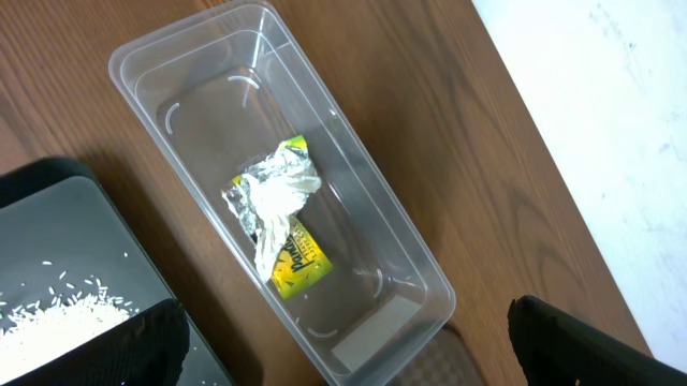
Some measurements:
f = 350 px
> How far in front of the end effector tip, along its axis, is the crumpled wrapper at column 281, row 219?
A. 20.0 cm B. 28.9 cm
A. 20.0 cm
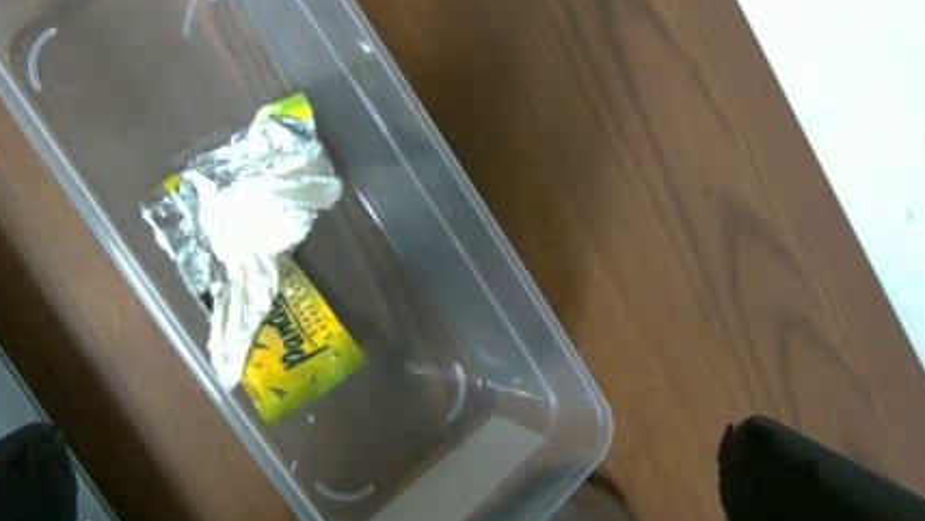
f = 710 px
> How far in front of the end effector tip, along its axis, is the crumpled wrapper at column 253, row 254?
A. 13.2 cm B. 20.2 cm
B. 20.2 cm
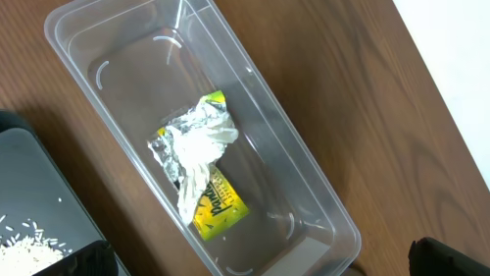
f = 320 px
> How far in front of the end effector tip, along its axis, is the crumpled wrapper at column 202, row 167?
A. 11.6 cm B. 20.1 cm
B. 20.1 cm
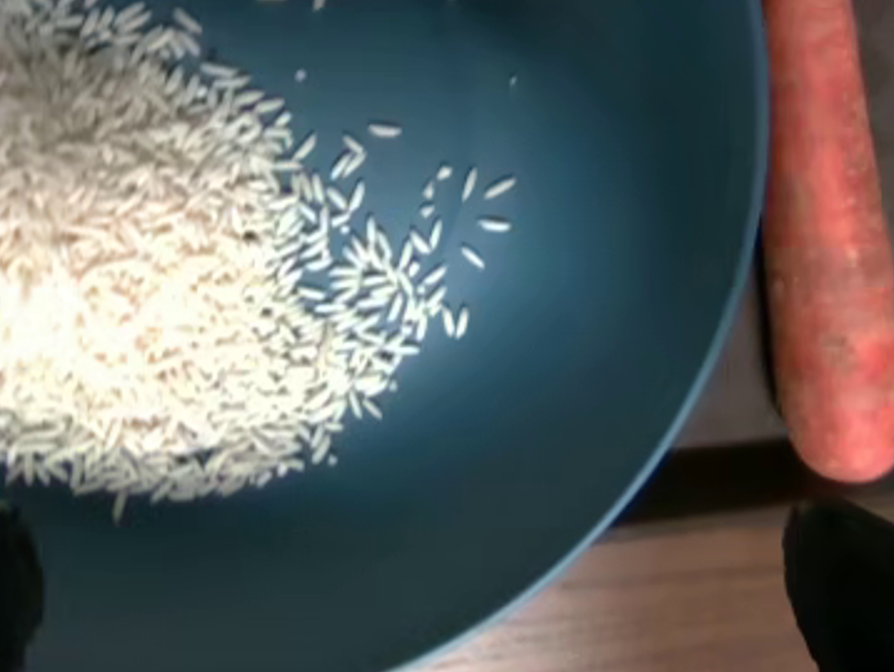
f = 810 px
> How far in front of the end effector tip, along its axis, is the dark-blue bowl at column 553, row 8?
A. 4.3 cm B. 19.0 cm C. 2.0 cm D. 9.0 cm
D. 9.0 cm
